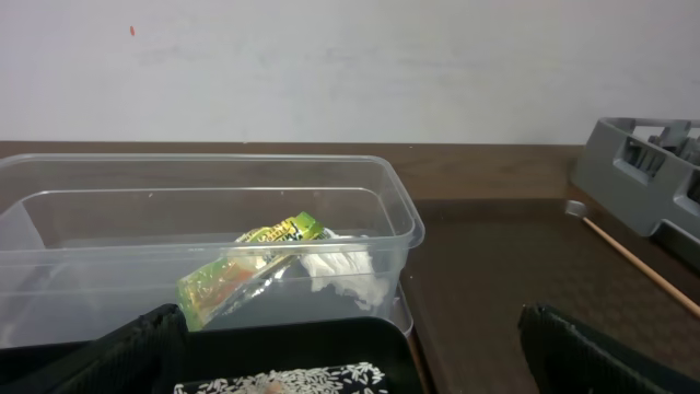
Operator: Please tell me whether the point at 431,161 or the point at 238,375 is farther from the camera. Reply in plain English.
Robot: Of the point at 431,161 and the point at 238,375, the one sitting further away is the point at 431,161.
Operator: Please estimate how far the point at 312,196 lies from the point at 468,234. Reply in plain English.
Robot: The Euclidean distance from the point at 312,196 to the point at 468,234 measures 18.8 cm.
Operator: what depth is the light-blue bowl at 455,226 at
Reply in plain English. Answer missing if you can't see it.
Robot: missing
Operator: Find a wrapper. Give the pixel, then the depth in cm. Answer missing if you can't see it.
Robot: 236,273, 23.4 cm
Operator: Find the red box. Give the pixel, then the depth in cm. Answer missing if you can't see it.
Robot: missing
Operator: i need the depth for the tissue at 345,268
Reply in plain English. Answer missing if you can't see it.
Robot: From the viewpoint of this photo, the tissue at 345,268 is 24.8 cm away.
